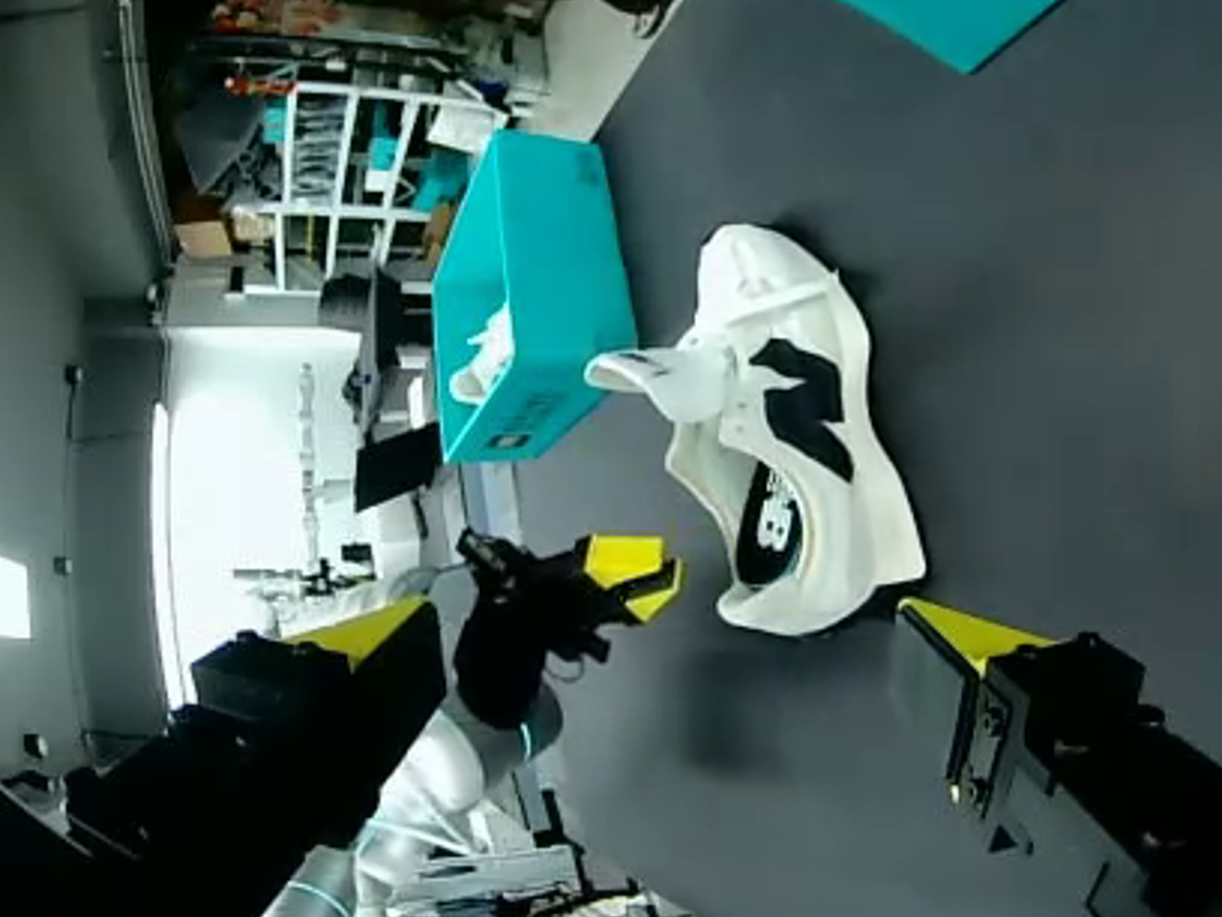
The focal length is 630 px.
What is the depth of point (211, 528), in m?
3.75
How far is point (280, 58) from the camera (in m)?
2.48
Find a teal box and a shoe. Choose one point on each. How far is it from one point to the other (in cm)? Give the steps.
Teal box: pixel (534, 241), depth: about 64.0 cm
Shoe: pixel (759, 391), depth: about 37.4 cm
Gap in the image plane: about 24.8 cm
Depth gap = 64.0 - 37.4 = 26.6 cm
Total distance = sqrt(gap in the image plane^2 + depth gap^2) = sqrt(24.8^2 + 26.6^2) = 36.4 cm
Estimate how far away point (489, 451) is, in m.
0.84
